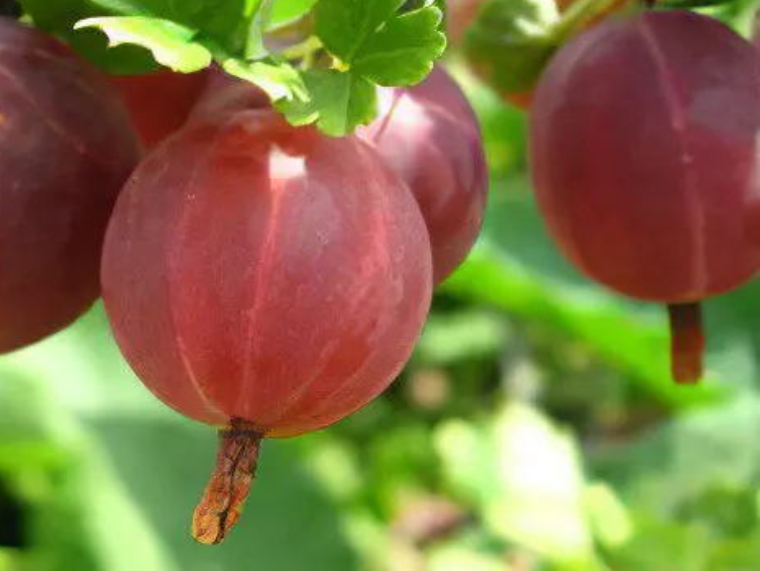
1. Let's figure out how wide the large red gooseberry seen at [265, 283] is. Report lengths in cm. Return JSON.
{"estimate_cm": 2.1}
2. how far away is the large red gooseberry seen at [265, 283] from the camera in this shot
Report lengths in cm. Return JSON.
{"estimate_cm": 11.4}
